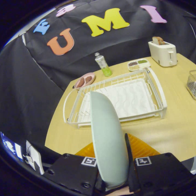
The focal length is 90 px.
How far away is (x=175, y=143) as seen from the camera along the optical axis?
15.2cm

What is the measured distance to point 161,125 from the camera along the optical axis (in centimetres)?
22.2

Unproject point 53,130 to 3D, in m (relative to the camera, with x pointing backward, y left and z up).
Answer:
(-0.521, 0.331, -0.248)

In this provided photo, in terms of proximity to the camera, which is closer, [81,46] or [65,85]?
[81,46]

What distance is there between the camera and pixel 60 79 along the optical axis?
0.956 meters

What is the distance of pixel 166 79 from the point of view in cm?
34.4

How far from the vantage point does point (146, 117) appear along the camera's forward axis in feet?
0.899

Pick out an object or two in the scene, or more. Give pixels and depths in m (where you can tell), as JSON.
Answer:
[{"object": "orange mat", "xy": [142, 148]}, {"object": "pale green plate", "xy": [106, 136]}, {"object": "wooden table", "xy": [186, 122], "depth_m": 0.169}, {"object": "white toaster", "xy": [163, 52], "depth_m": 0.323}, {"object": "pink bowl", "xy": [84, 80], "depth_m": 0.736}, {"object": "white dish rack", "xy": [160, 89]}]

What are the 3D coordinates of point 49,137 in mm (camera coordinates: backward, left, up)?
(-490, 369, -307)

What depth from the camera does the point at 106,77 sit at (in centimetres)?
62.7

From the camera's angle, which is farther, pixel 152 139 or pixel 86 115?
pixel 86 115

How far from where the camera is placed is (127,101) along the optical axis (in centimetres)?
37.3

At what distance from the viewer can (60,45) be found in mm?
654

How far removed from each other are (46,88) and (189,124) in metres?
1.163

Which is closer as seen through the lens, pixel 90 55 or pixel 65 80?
pixel 90 55

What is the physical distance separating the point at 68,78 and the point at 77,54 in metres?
0.345

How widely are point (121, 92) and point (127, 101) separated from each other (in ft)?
0.222

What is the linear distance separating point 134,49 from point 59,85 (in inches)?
36.10
